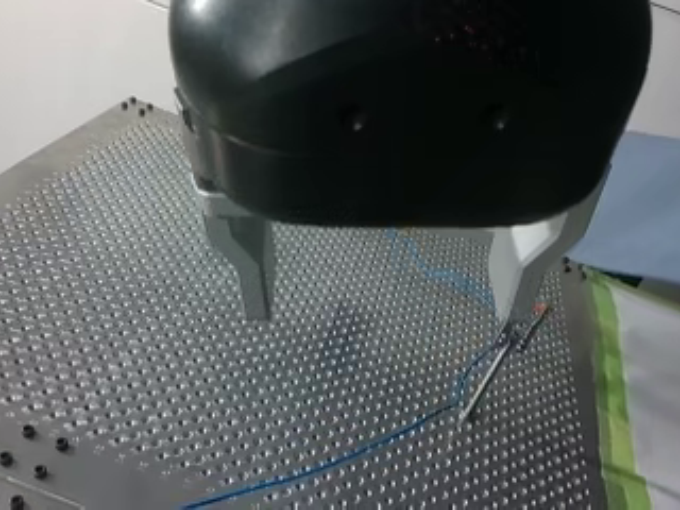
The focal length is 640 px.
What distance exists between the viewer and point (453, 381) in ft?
2.429

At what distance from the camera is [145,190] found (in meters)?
0.886

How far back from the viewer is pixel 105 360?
2.027 ft

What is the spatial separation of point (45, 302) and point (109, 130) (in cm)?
41.2

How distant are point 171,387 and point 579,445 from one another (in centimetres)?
44.6

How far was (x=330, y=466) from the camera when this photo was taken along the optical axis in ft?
1.931

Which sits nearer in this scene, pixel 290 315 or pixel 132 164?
pixel 290 315

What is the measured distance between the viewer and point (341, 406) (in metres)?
0.658

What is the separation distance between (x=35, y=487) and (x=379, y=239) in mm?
588

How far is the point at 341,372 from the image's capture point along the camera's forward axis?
698mm

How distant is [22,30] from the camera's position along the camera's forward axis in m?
1.580

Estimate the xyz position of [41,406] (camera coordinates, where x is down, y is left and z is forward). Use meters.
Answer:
(0.131, 0.258, 0.556)

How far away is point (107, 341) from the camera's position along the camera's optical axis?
64.0 centimetres

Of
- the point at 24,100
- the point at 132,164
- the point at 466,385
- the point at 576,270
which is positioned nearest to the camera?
the point at 466,385

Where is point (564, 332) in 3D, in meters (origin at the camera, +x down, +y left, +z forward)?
(0.107, -0.310, 0.893)

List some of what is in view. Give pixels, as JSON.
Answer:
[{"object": "clip", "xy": [532, 324]}]

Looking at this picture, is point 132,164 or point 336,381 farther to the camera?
point 132,164

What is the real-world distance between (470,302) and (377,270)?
0.448 feet
